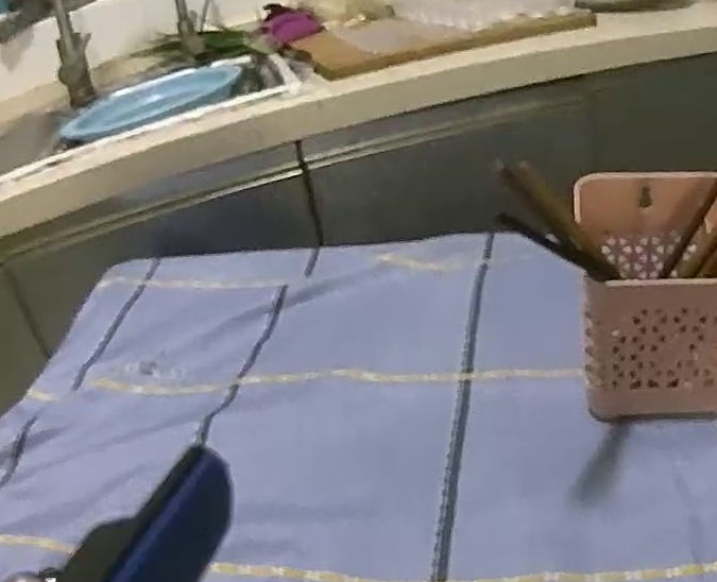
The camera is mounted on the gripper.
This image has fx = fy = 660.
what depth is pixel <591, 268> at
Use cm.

About 30.7 cm

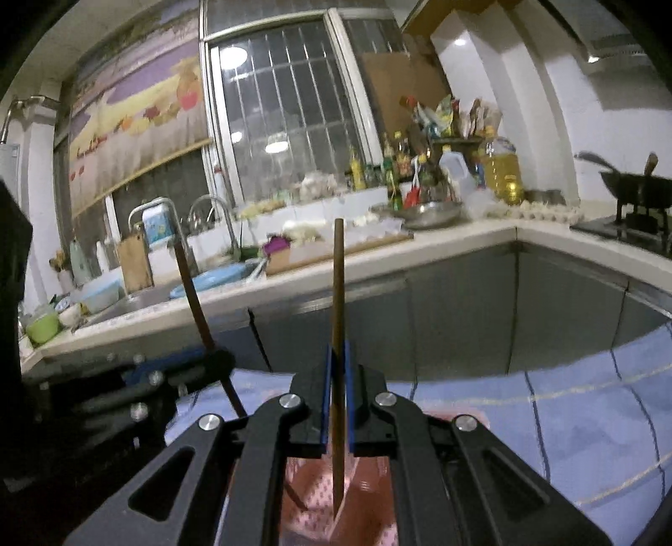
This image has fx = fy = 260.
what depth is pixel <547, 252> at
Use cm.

About 49.1 cm

